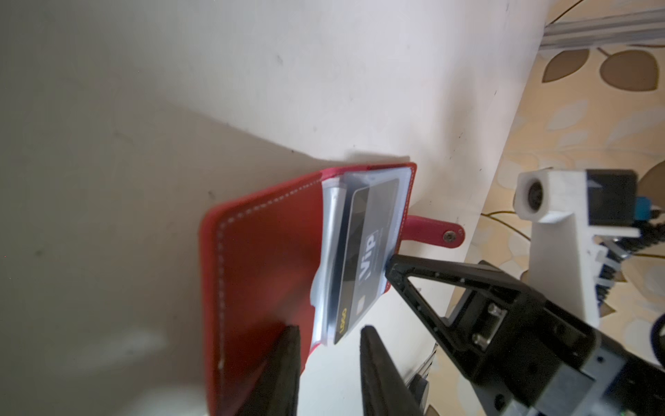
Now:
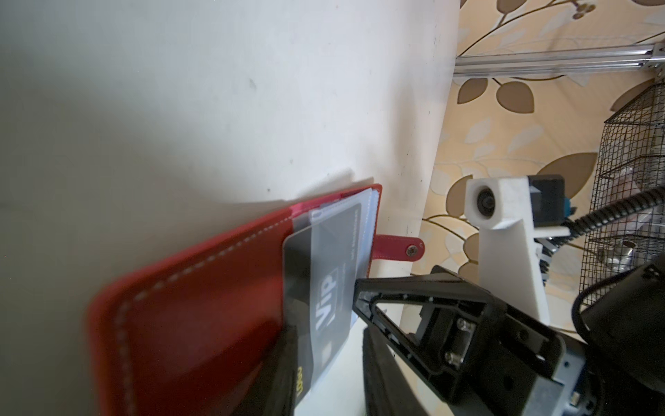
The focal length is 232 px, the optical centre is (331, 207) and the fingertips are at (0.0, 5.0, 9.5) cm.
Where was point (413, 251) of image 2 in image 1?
[450, 237]
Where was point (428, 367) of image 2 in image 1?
[454, 343]
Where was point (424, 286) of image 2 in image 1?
[458, 269]
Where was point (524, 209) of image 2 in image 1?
[577, 203]
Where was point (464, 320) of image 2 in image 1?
[496, 305]
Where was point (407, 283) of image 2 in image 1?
[441, 264]
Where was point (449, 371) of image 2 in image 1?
[474, 350]
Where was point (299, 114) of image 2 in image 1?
[321, 87]
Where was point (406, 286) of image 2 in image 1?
[439, 265]
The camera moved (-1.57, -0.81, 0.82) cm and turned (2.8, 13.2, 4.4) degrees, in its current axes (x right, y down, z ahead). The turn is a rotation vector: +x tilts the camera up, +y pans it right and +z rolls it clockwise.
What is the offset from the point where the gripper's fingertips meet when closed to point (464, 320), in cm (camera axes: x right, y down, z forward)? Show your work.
Same point in image 1: (496, 305)
Lens distortion: small
Without the rotation = (496, 305) rotated by (-2.8, -13.2, -4.4) degrees = (434, 296)
Parallax in x = 434 − 464 = -30 px
Pixels from centre = 434 − 331 = 103 px
Depth = (focal length × move right − pixels from centre × move ahead) ÷ parallax = (232 × (-1.57) − 103 × 0.82) ÷ (-30) = (-364.24 − 84.46) ÷ (-30) = -448.7 ÷ (-30) = 15.0 cm
Right of the camera ≈ 8.7 cm
Down from the camera ≈ 6.8 cm
Offset = (right, down, depth) − fingertips = (8.7, 6.8, 15.0) − (0.0, 5.0, 9.5) = (8.7, 1.8, 5.5) cm
Between the fingers? no
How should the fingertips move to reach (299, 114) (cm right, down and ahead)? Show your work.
Same point in image 1: (321, 87)
Lens distortion: small
Without the rotation = (321, 87) rotated by (-2.8, -13.2, -4.4) degrees = (258, 100)
Parallax in x = 258 − 299 = -41 px
Pixels from centre = 258 − 331 = -73 px
Depth = (focal length × move right − pixels from centre × move ahead) ÷ parallax = (232 × (-1.57) − (-73) × 0.82) ÷ (-41) = (-364.24 − (-59.86)) ÷ (-41) = -304.38 ÷ (-41) = 7.4 cm
Right of the camera ≈ -1.0 cm
Down from the camera ≈ -2.8 cm
Offset = (right, down, depth) − fingertips = (-1.0, -2.8, 7.4) − (0.0, 5.0, 9.5) = (-1.0, -7.8, -2.1) cm
Between the fingers? no
